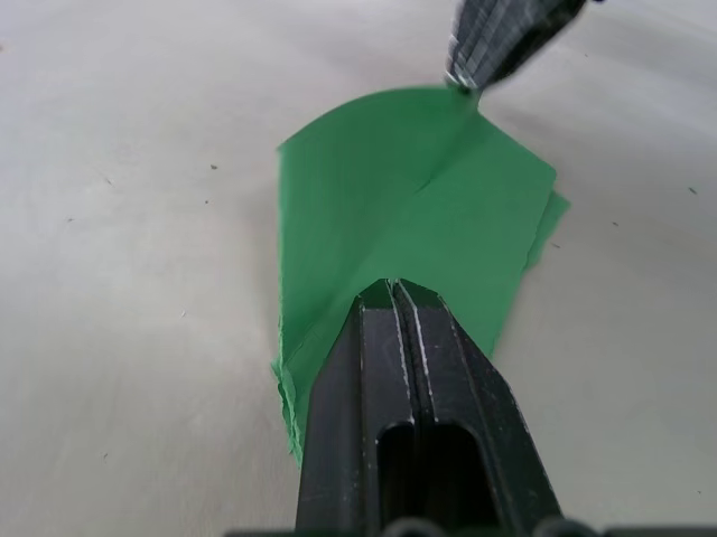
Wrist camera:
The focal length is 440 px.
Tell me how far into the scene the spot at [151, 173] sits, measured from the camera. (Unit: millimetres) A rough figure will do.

Approximately 131 millimetres.

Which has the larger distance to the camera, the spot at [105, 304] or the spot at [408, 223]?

The farther one is the spot at [408, 223].

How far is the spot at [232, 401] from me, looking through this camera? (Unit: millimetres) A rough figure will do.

The spot at [232, 401] sits about 92 millimetres away.

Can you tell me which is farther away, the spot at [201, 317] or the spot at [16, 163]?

My answer is the spot at [16, 163].

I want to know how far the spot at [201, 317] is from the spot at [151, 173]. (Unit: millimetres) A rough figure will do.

Roughly 56 millimetres in a straight line.

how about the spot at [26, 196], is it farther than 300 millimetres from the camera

no

